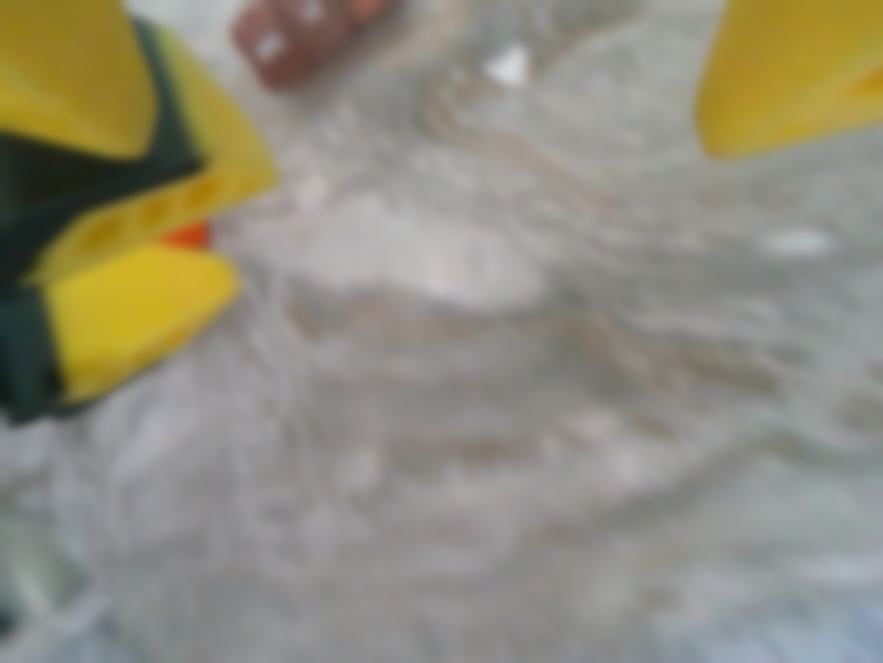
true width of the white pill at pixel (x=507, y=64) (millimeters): 20
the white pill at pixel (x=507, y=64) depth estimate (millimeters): 279
